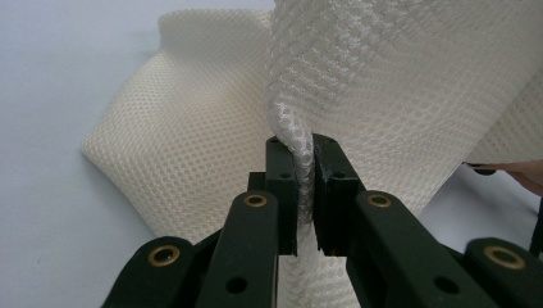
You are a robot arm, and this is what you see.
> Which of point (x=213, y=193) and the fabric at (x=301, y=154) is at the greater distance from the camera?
point (x=213, y=193)
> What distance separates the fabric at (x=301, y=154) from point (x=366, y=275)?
approximately 43 millimeters
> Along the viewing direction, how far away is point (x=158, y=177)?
approximately 170 millimeters
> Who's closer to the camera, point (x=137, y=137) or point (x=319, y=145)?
point (x=319, y=145)
